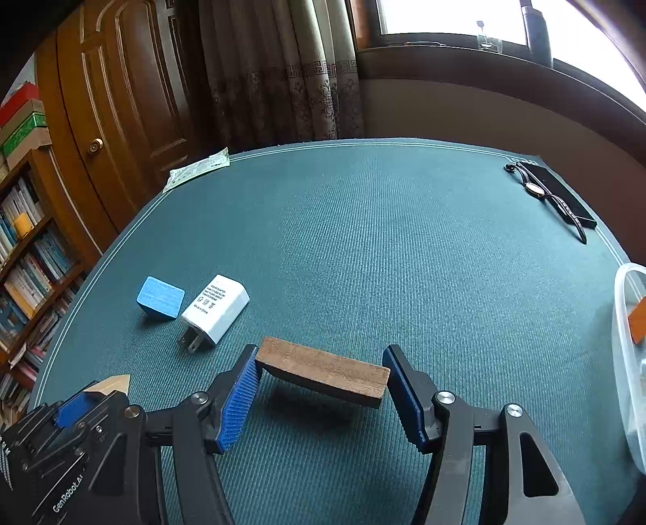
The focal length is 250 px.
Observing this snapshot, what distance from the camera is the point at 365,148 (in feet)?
1.168

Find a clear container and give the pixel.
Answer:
[624,364]

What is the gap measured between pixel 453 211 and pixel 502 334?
0.460 feet

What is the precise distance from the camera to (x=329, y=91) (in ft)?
1.963

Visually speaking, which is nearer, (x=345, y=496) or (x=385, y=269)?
(x=345, y=496)

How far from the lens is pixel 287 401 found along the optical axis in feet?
0.415

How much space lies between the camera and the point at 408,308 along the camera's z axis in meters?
0.156

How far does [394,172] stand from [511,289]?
20.9cm

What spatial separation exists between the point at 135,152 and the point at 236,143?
461mm

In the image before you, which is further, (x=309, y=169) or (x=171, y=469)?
(x=309, y=169)

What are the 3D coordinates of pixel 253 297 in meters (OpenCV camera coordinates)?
(-0.053, 0.010, 0.181)

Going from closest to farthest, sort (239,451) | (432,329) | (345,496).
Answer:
(345,496) → (239,451) → (432,329)

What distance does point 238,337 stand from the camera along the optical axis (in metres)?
0.159

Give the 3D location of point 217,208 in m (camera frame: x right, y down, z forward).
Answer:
(-0.138, -0.097, 0.289)

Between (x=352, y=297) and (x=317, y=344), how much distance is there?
4.1cm

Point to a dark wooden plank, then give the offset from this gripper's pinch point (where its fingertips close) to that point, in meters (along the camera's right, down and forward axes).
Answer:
[323,370], offset (-0.002, -0.001, -0.031)

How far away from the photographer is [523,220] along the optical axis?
200 millimetres

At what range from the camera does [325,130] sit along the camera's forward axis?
0.694 metres

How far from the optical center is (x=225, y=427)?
0.218 feet
